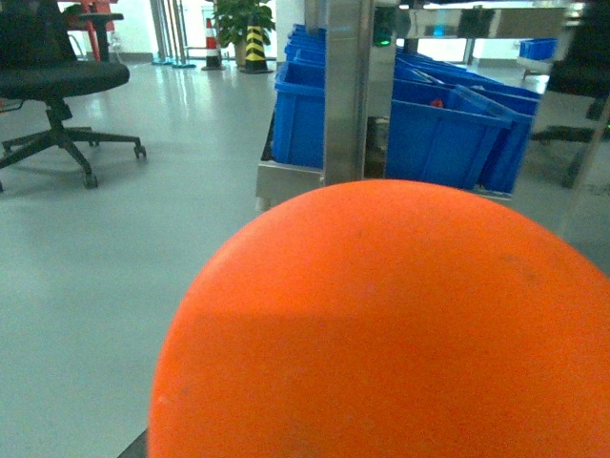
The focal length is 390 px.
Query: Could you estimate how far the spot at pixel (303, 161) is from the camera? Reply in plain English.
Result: That's 31.8 inches.
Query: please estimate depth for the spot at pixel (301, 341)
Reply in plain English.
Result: Close to 2.6 inches.
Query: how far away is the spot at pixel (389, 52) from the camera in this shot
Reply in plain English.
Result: Approximately 22.1 inches.
